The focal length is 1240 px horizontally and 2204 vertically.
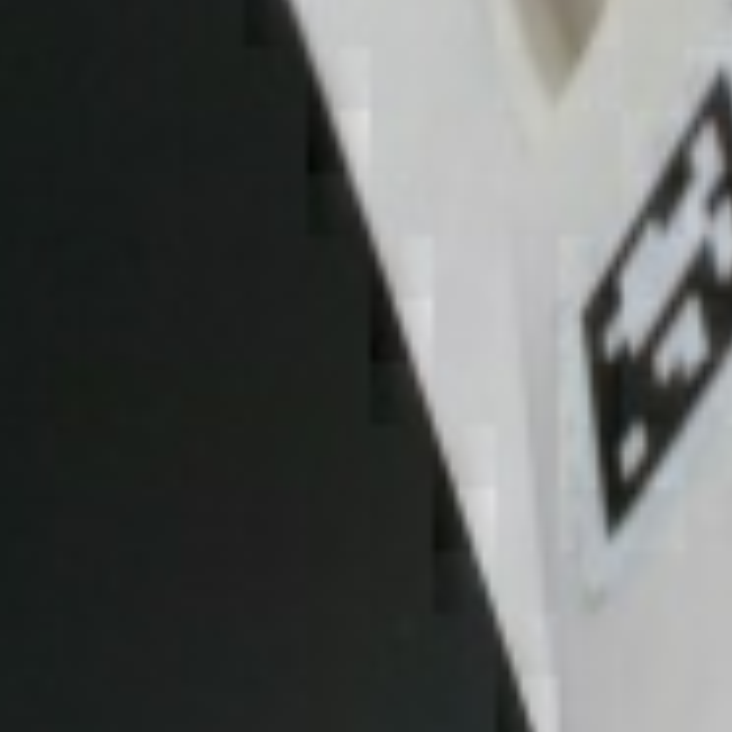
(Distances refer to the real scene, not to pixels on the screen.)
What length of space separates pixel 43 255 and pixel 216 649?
4.4 centimetres

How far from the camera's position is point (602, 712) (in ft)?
0.324

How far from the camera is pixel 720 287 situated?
0.353 feet

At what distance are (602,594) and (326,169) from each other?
0.304ft

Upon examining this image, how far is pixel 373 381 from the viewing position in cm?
19.5

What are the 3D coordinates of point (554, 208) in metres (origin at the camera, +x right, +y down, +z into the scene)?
(0.022, -0.010, 0.143)

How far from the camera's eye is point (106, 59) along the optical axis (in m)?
0.195

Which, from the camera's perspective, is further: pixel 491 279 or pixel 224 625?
pixel 224 625

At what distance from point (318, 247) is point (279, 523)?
0.028m

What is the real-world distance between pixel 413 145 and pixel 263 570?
0.066 m

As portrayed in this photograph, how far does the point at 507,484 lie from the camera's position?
162 mm

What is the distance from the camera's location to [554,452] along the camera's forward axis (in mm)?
122

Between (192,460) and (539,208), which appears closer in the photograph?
(539,208)

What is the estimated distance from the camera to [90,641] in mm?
218

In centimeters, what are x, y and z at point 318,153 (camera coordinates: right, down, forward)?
(-0.7, -1.8, 19.0)

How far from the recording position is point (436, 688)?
0.204 meters

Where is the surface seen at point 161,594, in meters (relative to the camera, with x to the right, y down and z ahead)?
(-0.033, 0.021, 0.213)

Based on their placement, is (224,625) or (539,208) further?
(224,625)

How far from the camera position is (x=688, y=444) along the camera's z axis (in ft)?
0.338

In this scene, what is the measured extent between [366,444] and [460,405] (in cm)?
3.9
